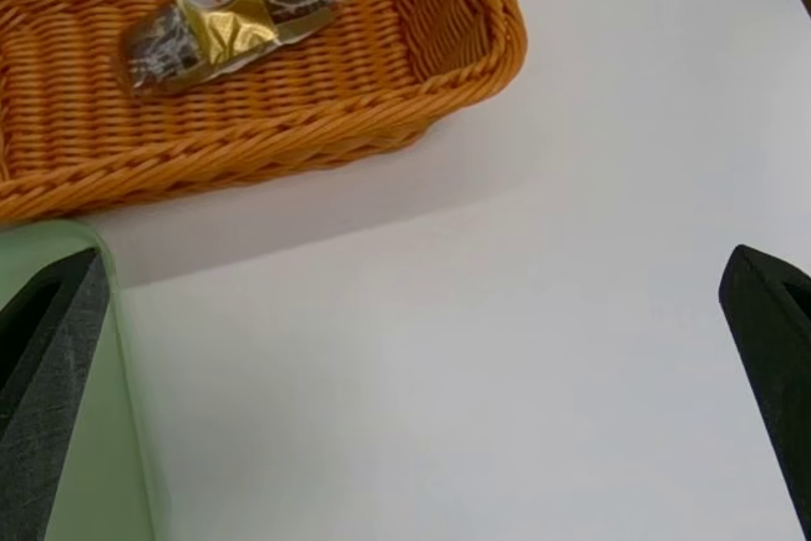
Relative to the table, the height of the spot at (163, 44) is four centimetres.
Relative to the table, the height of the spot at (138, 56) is four centimetres.
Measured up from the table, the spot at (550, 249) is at zero centimetres.
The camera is thirty-eight centimetres above the table.
